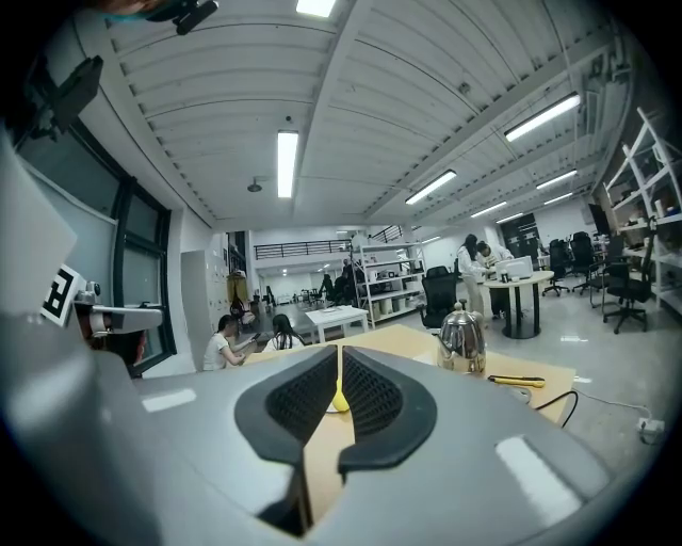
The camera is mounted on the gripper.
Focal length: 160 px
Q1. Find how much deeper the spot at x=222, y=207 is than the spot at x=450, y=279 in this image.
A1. 0.61 metres

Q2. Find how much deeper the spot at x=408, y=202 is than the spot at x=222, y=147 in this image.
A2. 1.63 metres

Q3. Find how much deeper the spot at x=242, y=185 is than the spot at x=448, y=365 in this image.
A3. 1.82 metres

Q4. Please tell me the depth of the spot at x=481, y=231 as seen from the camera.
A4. 3.88 metres

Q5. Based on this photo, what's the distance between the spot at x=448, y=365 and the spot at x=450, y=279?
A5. 2.05 metres

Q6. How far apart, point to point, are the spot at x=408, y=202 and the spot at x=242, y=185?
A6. 3.10 metres

